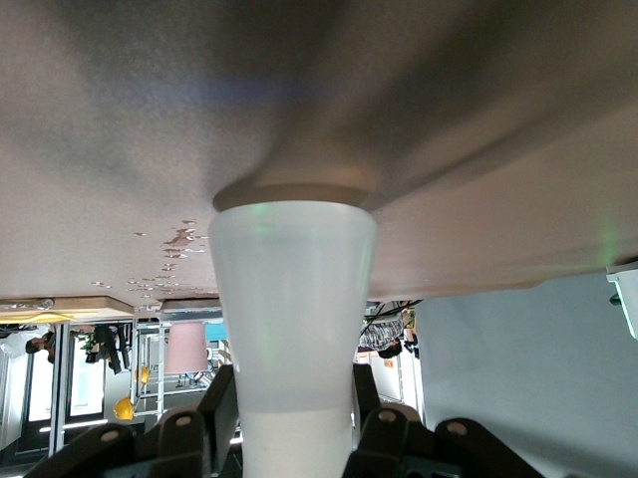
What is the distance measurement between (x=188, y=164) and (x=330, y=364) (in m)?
0.082

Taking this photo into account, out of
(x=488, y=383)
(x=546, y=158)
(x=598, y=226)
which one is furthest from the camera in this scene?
(x=488, y=383)

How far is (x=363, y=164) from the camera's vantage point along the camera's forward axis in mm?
121

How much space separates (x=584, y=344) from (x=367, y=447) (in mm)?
1574

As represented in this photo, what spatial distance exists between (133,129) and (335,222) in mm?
72

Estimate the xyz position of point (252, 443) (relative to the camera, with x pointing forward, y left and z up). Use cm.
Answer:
(13.7, 2.5, -7.3)

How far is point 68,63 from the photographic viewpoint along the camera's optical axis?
67mm

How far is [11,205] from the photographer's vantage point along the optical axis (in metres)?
0.139

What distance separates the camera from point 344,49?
0.068m

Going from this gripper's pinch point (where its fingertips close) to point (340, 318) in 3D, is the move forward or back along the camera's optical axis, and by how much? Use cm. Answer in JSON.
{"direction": "back", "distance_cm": 2.5}

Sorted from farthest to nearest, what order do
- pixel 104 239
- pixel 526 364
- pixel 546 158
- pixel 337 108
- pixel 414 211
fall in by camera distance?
1. pixel 526 364
2. pixel 104 239
3. pixel 414 211
4. pixel 546 158
5. pixel 337 108

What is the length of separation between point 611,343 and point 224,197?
153.2 centimetres

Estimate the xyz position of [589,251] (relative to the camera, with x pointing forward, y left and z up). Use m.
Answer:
(0.362, -0.254, -0.010)

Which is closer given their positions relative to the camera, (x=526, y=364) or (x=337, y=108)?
(x=337, y=108)

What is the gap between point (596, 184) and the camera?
15.5cm

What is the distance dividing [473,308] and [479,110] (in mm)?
1905

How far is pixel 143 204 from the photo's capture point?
0.147 meters

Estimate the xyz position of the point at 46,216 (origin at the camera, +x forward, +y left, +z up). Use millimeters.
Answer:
(155, 112, 10)

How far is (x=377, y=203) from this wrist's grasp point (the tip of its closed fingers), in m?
0.083

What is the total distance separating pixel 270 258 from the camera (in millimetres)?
134

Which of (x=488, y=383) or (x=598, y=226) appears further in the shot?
(x=488, y=383)

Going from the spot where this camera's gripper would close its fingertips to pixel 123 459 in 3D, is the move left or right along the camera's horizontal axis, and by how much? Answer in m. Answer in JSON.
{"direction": "left", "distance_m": 0.043}

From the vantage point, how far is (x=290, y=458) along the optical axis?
131mm

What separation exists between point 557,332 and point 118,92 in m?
1.682

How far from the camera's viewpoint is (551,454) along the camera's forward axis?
4.795 feet

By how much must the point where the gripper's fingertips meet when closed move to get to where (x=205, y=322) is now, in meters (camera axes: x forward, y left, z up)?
(0.511, 0.192, -0.083)
